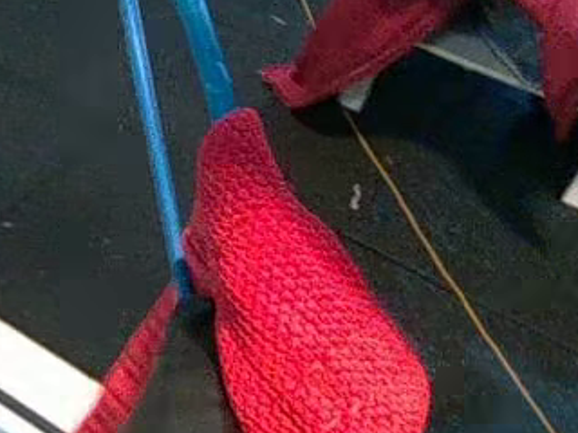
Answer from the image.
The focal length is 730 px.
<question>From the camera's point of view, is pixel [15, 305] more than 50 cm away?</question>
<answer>Yes</answer>
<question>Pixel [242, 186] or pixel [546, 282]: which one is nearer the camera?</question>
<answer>Pixel [242, 186]</answer>
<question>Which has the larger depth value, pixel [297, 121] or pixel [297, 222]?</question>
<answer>Pixel [297, 121]</answer>
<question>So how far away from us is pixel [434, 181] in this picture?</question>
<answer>133.1 cm</answer>
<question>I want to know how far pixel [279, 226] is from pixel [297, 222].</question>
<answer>0.2 cm</answer>
